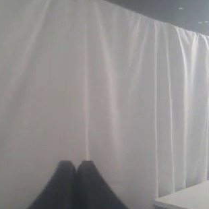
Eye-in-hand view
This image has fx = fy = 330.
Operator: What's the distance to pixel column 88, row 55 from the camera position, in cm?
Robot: 150.6 cm
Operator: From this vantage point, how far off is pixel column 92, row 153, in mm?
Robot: 1510 mm
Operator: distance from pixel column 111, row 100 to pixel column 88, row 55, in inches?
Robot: 10.7 in
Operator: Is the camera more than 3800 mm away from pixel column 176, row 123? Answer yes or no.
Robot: no
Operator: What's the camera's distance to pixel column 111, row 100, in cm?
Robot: 164.5 cm
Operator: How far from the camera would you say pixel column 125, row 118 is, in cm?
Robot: 174.3 cm
